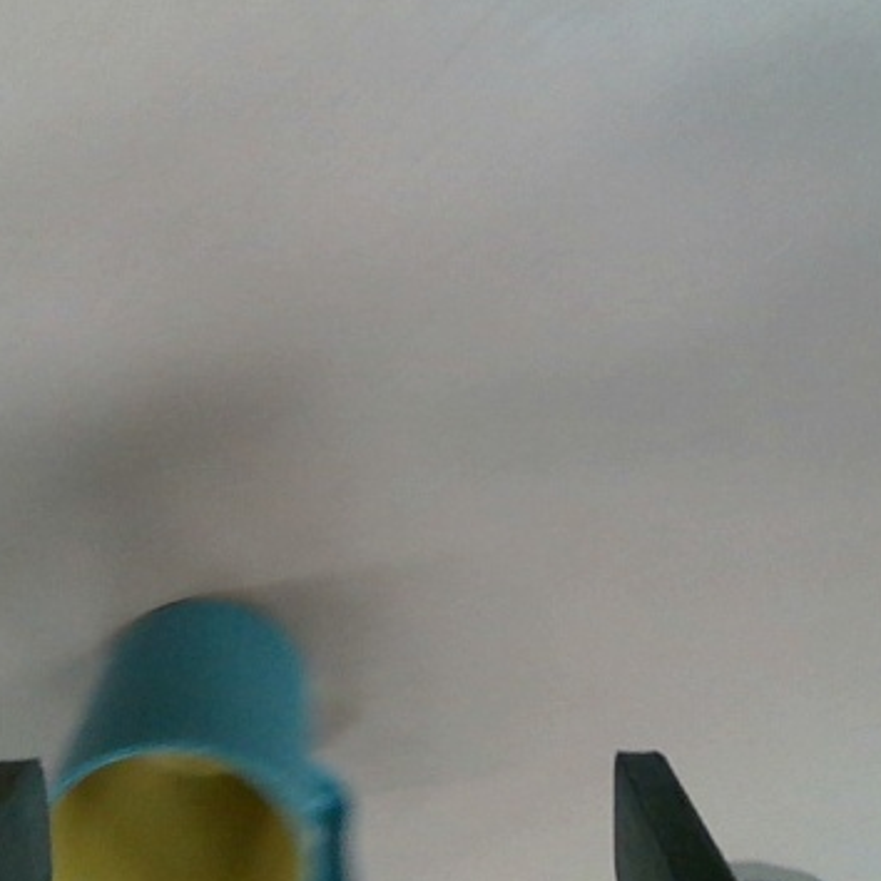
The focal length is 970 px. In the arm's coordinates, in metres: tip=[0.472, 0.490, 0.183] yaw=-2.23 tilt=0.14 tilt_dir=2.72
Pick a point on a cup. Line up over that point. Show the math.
Cup: pixel (200, 829)
Spot straight below the gripper: (342, 461)
Gap right in the image ≈ -0.053 m
Gap up in the image ≈ -0.123 m
Image right, in the arm's axes = (cos(yaw), sin(yaw)) = (cos(-2.23), sin(-2.23)) = (-0.612, -0.790)
Image up, in the arm's axes = (-sin(yaw), cos(yaw)) = (0.790, -0.612)
Move = gap right × image right + gap up × image up = -0.053 × (-0.612, -0.790) + (-0.123) × (0.790, -0.612) = (-0.065, 0.117) m
New position = tip + move = (0.472, 0.490) + (-0.065, 0.117) = (0.407, 0.607) m
Length of the move = √((-0.065)² + 0.117²) = 0.134 m
Already lined up (within 0.02 m)? 0.134 ≥ 0.02, so no
